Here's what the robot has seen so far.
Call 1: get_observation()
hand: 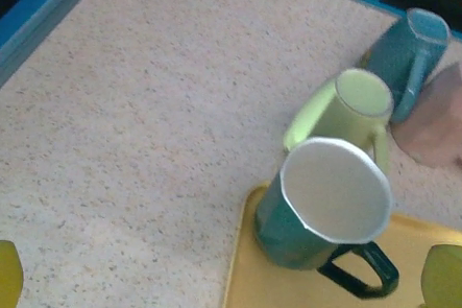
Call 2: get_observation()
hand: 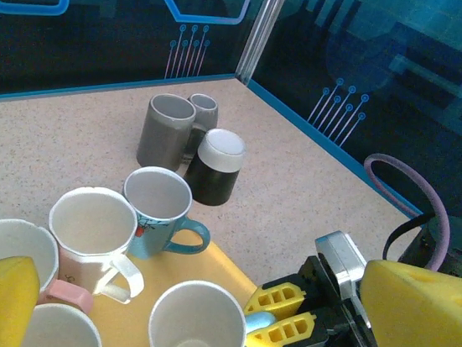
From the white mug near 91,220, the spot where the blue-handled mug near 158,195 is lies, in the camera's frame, 64 mm right, 18 mm up and 73 mm forward.
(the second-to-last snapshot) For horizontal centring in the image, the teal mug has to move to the left.
